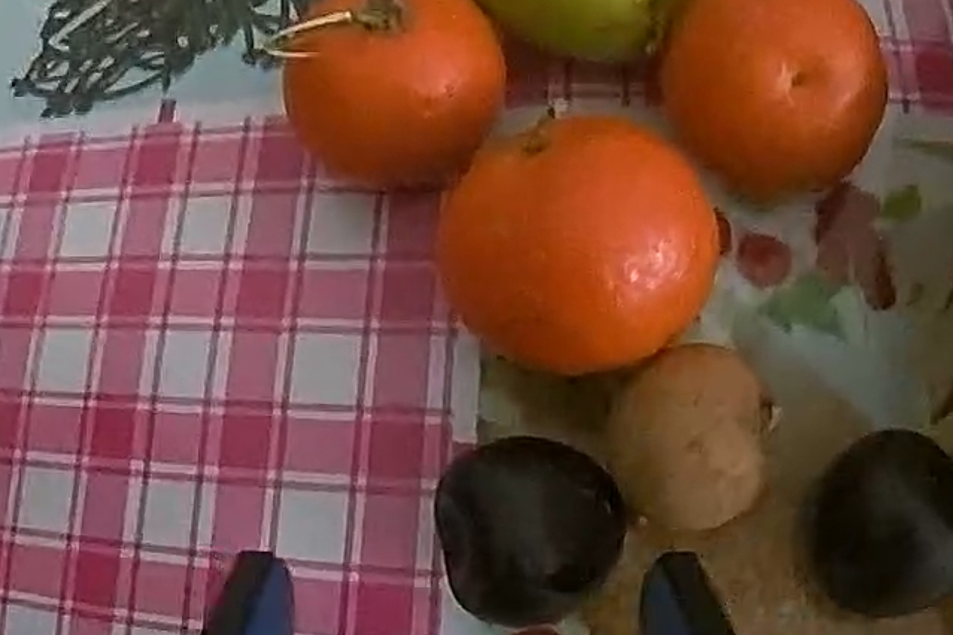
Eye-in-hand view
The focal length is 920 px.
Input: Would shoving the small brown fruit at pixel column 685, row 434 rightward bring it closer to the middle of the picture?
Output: no
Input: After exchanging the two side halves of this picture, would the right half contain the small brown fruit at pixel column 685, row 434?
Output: no
